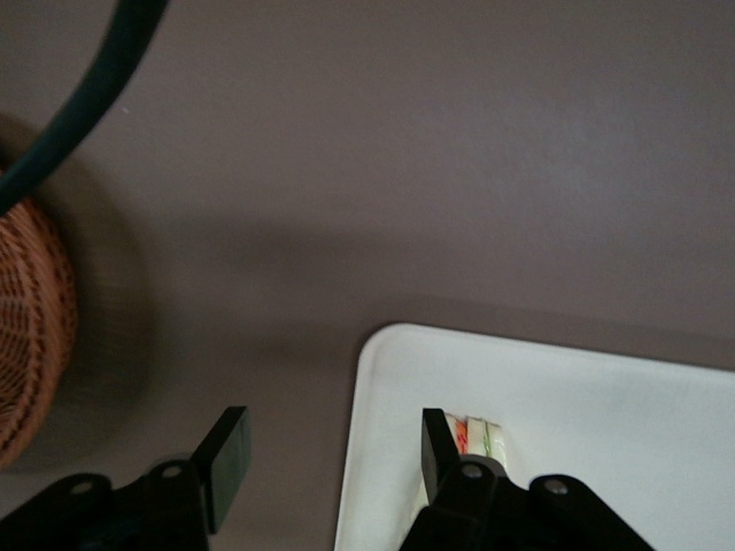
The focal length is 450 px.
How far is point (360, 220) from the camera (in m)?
0.31
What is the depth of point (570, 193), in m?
0.30
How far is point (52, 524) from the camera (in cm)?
9.2
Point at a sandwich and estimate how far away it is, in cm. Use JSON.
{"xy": [479, 436], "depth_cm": 32.8}
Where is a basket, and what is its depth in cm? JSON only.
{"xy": [30, 332], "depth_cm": 28.8}
